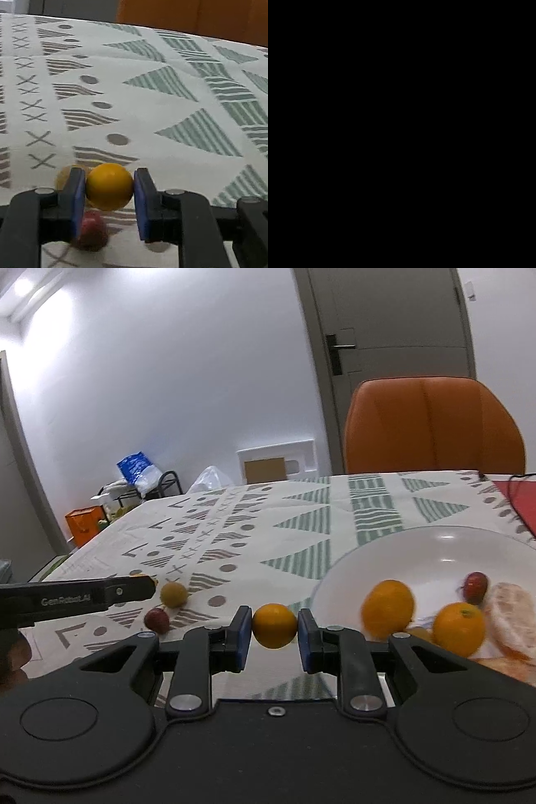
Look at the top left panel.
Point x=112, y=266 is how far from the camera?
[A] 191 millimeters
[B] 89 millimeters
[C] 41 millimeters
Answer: [A] 191 millimeters
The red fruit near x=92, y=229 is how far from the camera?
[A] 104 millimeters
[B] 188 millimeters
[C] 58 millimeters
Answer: [B] 188 millimeters
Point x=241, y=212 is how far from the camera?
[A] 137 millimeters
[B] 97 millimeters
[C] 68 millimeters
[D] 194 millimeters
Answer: [B] 97 millimeters
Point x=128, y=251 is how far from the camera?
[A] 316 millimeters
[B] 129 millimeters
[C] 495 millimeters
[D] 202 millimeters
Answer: [D] 202 millimeters
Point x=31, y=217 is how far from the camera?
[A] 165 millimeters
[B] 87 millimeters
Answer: [B] 87 millimeters
